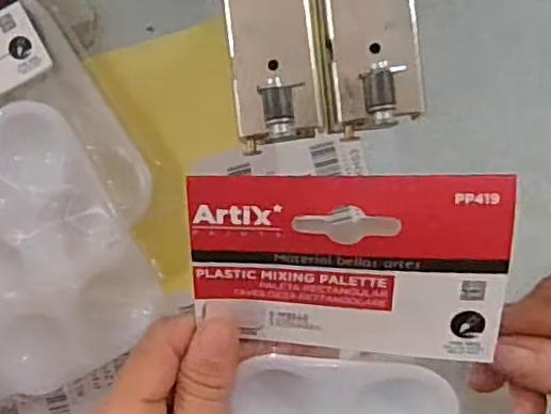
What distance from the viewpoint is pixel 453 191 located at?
20.5 cm

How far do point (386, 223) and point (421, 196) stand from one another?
1.3cm

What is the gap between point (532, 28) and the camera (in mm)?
302

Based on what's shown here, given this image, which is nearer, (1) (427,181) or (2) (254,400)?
(1) (427,181)

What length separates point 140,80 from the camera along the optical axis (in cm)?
30.2

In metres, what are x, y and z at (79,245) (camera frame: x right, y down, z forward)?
(-0.091, 0.018, 0.291)

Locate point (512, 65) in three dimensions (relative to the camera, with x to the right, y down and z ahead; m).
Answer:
(0.103, -0.062, 0.304)

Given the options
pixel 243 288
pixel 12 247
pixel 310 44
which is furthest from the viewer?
pixel 12 247

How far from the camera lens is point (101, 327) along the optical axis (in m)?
0.296

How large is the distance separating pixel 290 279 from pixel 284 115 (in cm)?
5.7

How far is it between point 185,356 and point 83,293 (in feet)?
0.296

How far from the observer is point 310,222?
0.679 feet

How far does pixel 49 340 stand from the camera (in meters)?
0.289

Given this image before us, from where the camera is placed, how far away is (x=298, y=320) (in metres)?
0.226

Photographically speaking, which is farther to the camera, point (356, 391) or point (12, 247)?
point (12, 247)

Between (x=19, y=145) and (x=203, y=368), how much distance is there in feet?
0.457

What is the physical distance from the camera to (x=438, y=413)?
24.0 cm

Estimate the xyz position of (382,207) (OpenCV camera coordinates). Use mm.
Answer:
(32, 0, 204)

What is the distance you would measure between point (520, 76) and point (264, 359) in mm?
173

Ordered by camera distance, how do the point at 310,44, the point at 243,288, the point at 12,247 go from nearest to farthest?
the point at 310,44
the point at 243,288
the point at 12,247

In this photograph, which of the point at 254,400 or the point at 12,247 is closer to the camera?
the point at 254,400

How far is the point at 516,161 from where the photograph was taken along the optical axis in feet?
1.014

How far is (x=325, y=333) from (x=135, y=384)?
6.7 cm
